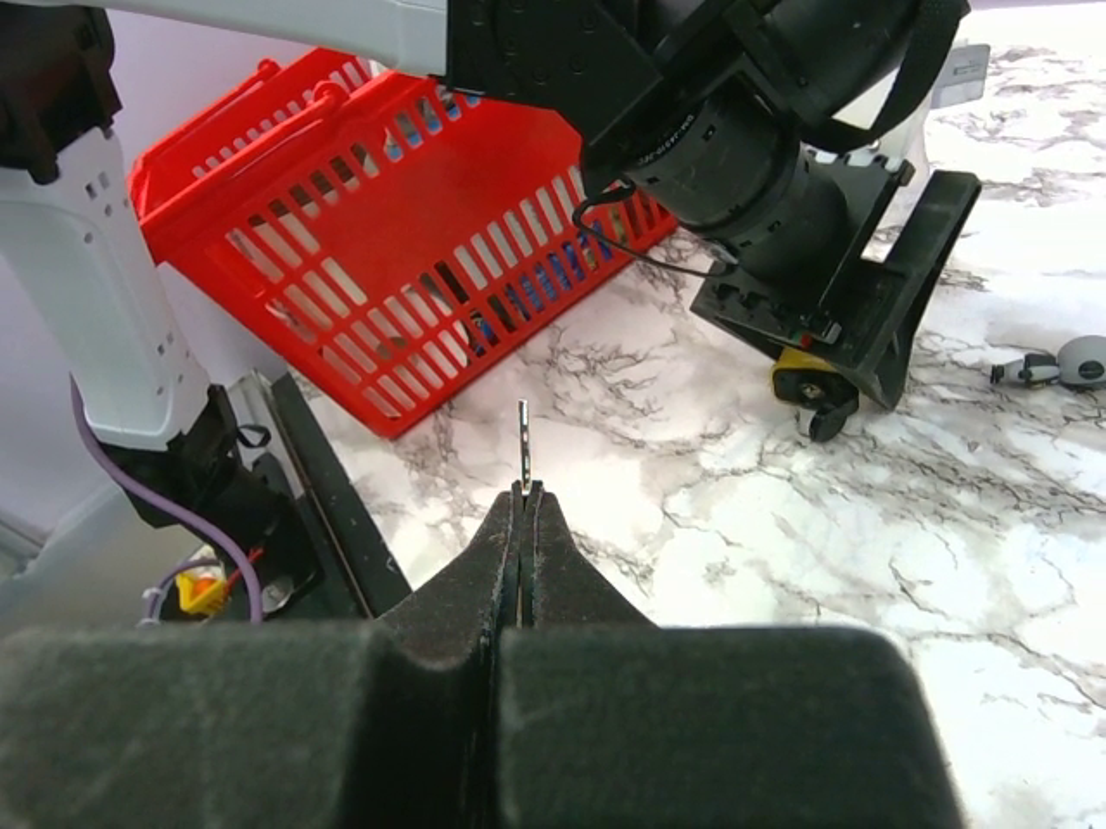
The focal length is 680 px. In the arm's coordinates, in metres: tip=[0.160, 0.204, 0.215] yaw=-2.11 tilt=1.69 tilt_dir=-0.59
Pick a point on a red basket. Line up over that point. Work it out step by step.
Red basket: pixel (377, 223)
Spot straight below the gripper: (753, 803)
Error right in the picture: about -0.138 m
Error up in the picture: about 0.323 m
Picture right, in the arm's axes = (cos(yaw), sin(yaw)) = (cos(-2.11), sin(-2.11)) = (-0.513, -0.858)
Picture up, in the arm's axes = (-sin(yaw), cos(yaw)) = (0.858, -0.513)
Move = error right * picture right + error up * picture up = -0.138 * (-0.513, -0.858) + 0.323 * (0.858, -0.513) = (0.348, -0.047) m
New position = tip + move = (0.160, 0.204) + (0.348, -0.047) = (0.508, 0.157) m
Length of the move = sqrt(0.348^2 + (-0.047)^2) = 0.351 m
Already lined up (within 0.02 m)? 0.351 >= 0.02, so no
